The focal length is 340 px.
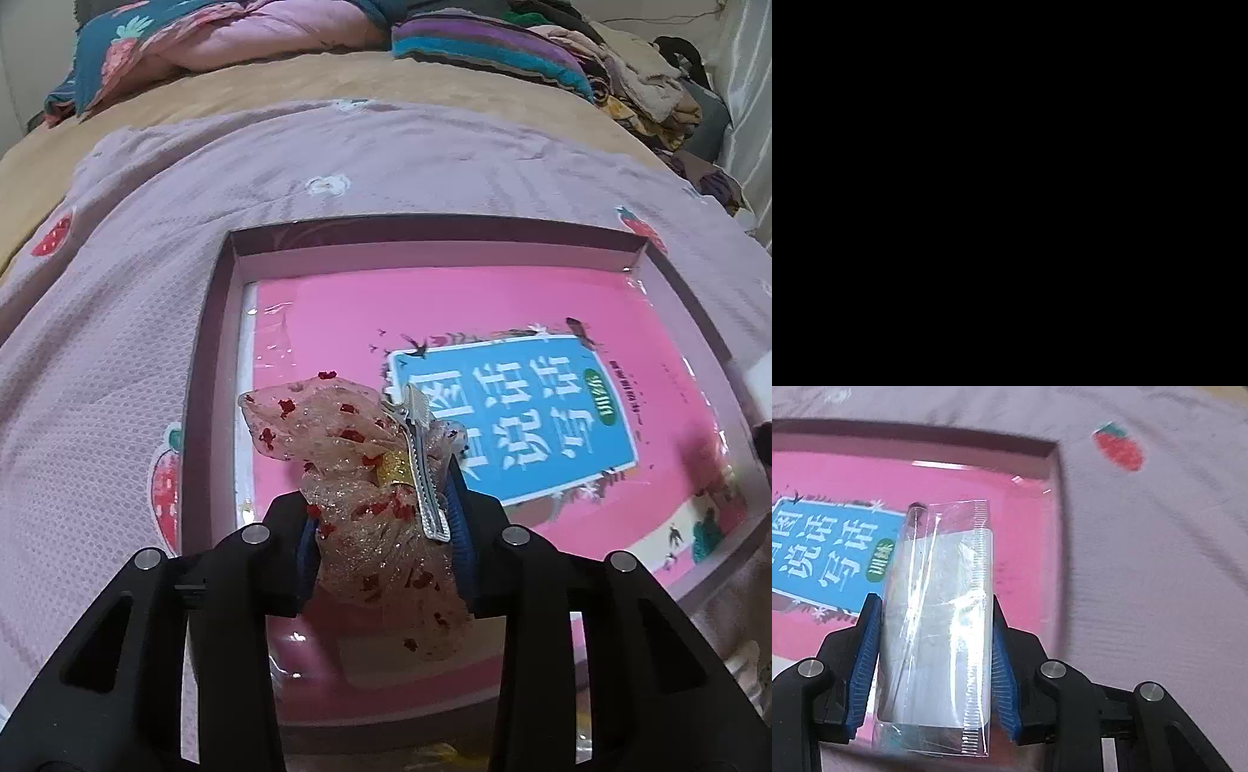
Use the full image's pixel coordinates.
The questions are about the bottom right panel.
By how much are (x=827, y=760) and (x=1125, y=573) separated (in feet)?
0.715

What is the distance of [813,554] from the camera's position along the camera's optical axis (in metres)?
0.203

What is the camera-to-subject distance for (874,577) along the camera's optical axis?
0.668ft

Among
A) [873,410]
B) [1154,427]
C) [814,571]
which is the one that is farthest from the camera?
[1154,427]

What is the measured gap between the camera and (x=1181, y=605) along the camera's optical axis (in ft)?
0.727

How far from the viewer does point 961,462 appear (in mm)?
265

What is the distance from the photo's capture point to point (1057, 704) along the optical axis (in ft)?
0.247

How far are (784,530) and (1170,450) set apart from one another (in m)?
0.374

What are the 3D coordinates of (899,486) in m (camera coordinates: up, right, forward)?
(0.072, -0.086, 0.249)

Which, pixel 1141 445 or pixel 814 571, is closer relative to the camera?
pixel 814 571

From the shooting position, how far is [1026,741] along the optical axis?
74 millimetres

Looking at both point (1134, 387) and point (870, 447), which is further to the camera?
point (1134, 387)

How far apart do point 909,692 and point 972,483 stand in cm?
19.4

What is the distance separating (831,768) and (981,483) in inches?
8.95

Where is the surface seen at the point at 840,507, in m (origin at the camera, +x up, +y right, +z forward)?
(0.052, -0.127, 0.229)

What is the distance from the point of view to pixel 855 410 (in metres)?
0.293

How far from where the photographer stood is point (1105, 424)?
326 mm
